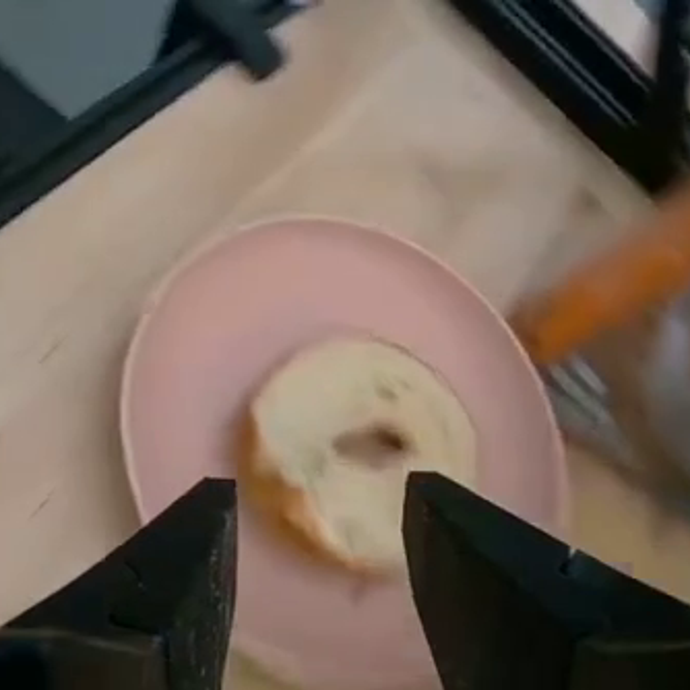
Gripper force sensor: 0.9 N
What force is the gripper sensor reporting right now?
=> 0.9 N
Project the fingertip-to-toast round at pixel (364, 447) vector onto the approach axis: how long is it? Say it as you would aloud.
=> five inches
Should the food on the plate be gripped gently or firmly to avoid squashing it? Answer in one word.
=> Gently
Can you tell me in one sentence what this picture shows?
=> A halved bagel lies cut side up on a pink plate on a pale wooden surface, with black gripper fingers in front and a blurry orange object off to the right.
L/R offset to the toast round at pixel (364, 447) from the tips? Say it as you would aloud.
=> right: one inch
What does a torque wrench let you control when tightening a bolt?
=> How much torque is applied
